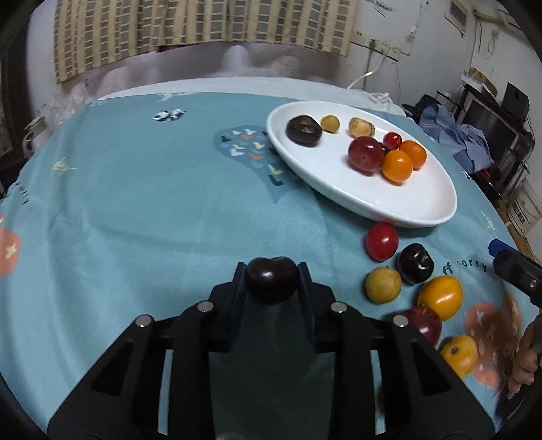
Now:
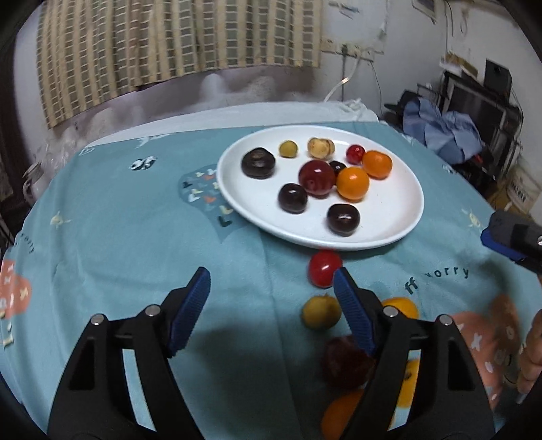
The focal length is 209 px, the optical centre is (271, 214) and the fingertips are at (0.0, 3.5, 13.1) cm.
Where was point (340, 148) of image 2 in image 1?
[378, 133]
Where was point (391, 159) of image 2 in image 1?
[426, 153]
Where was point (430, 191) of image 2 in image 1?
[457, 188]
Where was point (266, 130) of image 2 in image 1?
[308, 101]
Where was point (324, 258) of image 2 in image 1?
[384, 230]
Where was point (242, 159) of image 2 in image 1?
[287, 124]
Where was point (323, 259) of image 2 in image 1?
[384, 232]
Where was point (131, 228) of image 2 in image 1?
[157, 179]
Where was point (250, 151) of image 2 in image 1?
[296, 117]
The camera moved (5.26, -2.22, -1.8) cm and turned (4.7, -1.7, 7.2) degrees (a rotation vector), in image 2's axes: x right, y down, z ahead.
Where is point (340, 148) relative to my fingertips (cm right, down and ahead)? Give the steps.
Same point in image 1: (378, 133)
Lens distortion: too large to triangulate
Depth: about 31.2 cm
Right of the camera: about 11.3 cm
Down from the camera: about -10.8 cm
From the fingertips = (right, down, depth) - fingertips = (11.3, -10.8, 31.2) - (0.0, 3.5, 13.1) = (11.3, -14.3, 18.1) cm
Is that point where the fingertips would close? no
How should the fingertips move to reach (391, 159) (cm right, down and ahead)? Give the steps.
Same point in image 1: (426, 153)
Lens distortion: too large to triangulate
Depth: about 27.1 cm
Right of the camera: about 18.4 cm
Down from the camera: about -8.4 cm
From the fingertips = (right, down, depth) - fingertips = (18.4, -8.4, 27.1) - (0.0, 3.5, 13.1) = (18.4, -11.9, 14.0) cm
Is that point where the fingertips would close? no
